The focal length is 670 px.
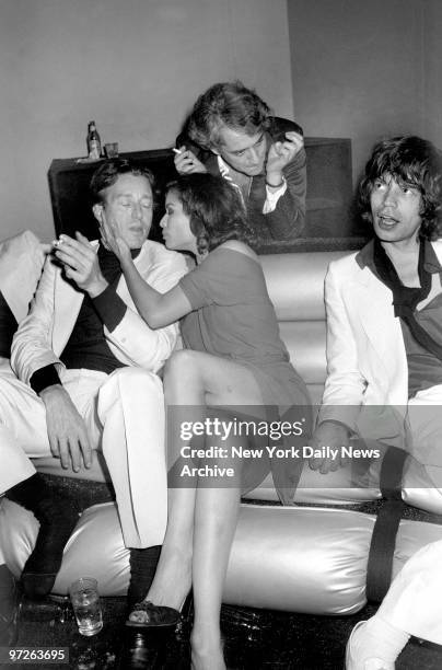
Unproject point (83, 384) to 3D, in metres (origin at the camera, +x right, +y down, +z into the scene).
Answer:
(-0.35, 0.13, 1.69)

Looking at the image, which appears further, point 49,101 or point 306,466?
point 49,101

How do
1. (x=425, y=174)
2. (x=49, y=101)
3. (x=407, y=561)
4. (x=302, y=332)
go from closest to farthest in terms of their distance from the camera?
(x=407, y=561)
(x=425, y=174)
(x=302, y=332)
(x=49, y=101)

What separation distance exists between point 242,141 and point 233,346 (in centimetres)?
60

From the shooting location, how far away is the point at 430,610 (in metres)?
1.11

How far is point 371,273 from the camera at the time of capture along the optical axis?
61.8 inches

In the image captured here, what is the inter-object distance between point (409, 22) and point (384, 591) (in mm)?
2232

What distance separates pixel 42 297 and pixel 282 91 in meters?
2.25

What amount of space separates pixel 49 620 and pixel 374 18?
2.65m

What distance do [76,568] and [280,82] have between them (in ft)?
9.30

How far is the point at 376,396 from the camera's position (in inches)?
60.5

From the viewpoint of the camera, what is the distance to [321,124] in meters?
3.31

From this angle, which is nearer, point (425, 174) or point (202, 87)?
point (425, 174)

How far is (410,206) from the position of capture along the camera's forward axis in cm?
148

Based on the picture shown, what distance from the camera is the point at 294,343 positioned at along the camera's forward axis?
1812 millimetres

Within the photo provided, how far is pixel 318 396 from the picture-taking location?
5.93 feet

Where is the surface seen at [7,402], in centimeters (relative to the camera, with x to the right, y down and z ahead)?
(-51, 16, 159)

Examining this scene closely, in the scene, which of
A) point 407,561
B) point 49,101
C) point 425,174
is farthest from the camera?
point 49,101

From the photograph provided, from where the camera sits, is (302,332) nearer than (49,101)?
Yes

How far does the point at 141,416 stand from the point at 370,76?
7.27 feet

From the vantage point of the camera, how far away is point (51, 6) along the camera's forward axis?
3.34 meters

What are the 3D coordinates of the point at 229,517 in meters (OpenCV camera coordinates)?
(0.02, 0.35, 1.30)

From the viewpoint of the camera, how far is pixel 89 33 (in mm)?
3395
